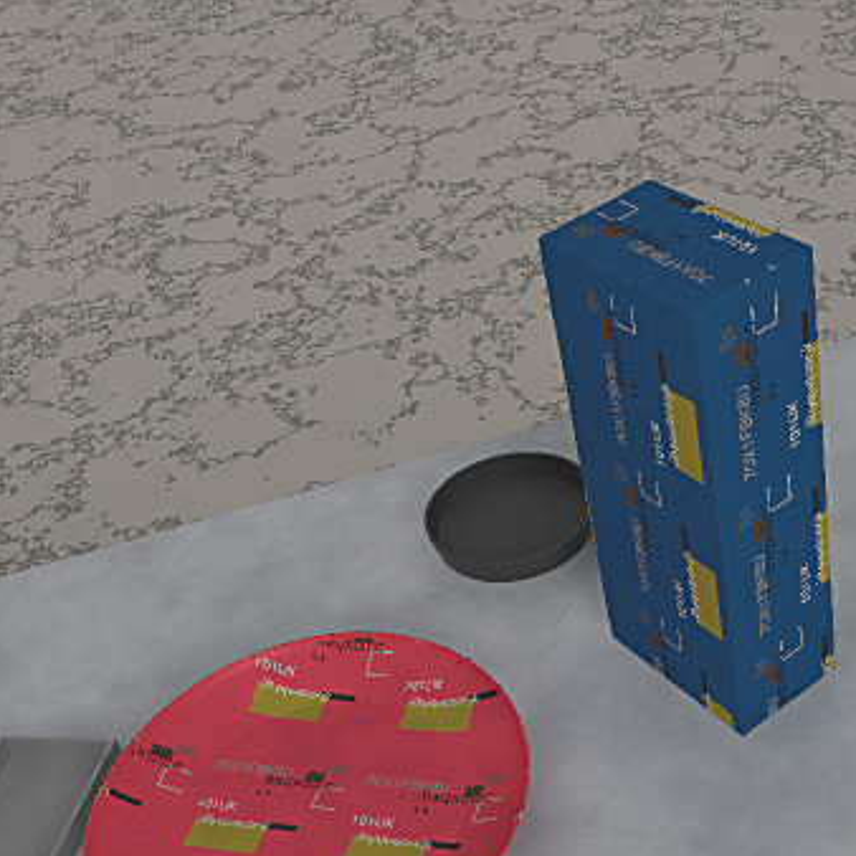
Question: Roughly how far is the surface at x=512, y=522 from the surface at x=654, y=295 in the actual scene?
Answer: around 11.2 in

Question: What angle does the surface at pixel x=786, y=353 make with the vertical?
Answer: around 0°

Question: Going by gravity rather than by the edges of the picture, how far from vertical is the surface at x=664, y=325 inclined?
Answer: around 0°

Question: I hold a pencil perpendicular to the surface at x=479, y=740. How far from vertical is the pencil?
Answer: around 21°

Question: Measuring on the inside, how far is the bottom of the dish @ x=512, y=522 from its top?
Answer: around 0.5 in

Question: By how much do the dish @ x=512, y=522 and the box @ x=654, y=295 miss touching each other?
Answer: around 2.3 in

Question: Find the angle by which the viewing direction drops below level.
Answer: around 34°

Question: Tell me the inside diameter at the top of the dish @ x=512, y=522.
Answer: around 3.6 in

